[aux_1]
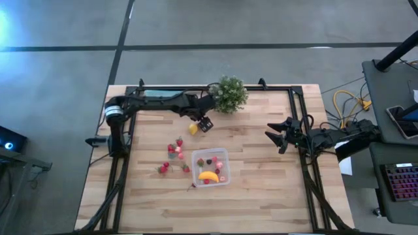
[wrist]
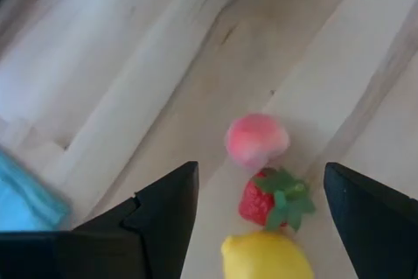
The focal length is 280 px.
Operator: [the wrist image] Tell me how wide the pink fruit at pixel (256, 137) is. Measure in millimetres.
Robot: 33
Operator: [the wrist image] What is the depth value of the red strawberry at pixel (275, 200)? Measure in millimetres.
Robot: 148
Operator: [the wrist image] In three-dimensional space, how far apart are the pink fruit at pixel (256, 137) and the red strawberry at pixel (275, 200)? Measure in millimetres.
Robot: 34
